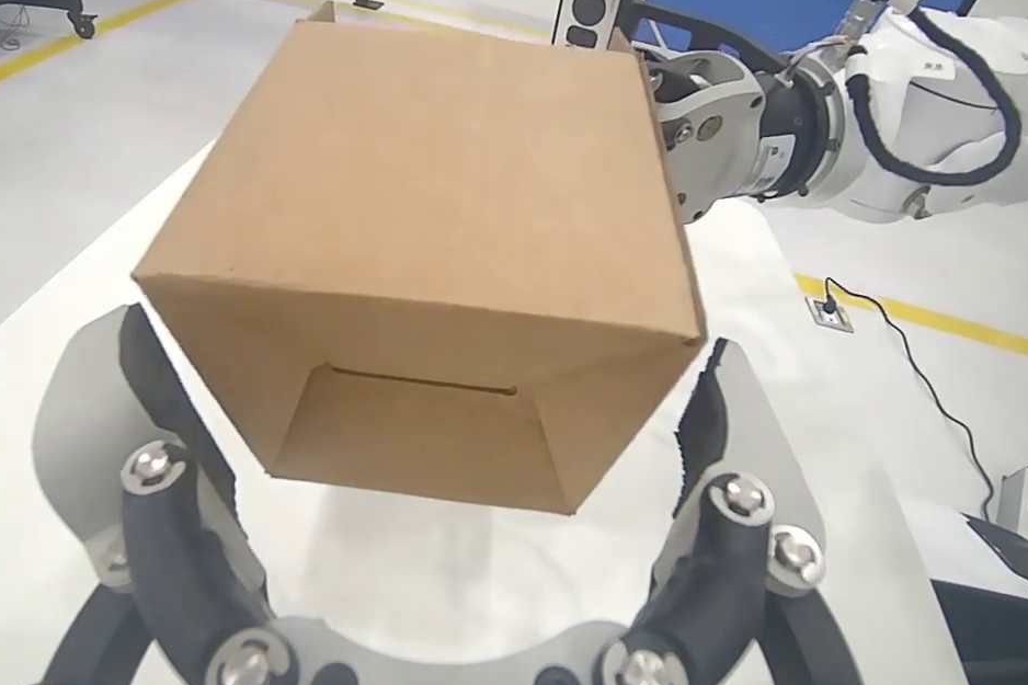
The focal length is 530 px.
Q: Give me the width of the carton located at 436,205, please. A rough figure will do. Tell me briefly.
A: The estimated width of the carton located at 436,205 is 3 inches.
